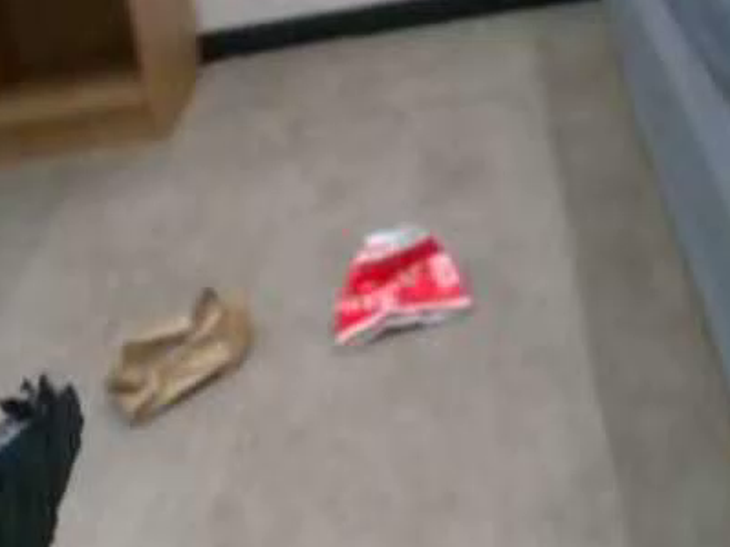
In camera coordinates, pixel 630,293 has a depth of 41.4 in.
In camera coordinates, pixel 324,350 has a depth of 41.9 in.
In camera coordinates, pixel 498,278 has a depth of 44.1 in.
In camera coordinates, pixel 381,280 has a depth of 42.9 in.
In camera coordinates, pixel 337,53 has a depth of 72.3 in.
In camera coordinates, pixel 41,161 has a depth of 65.3 in.
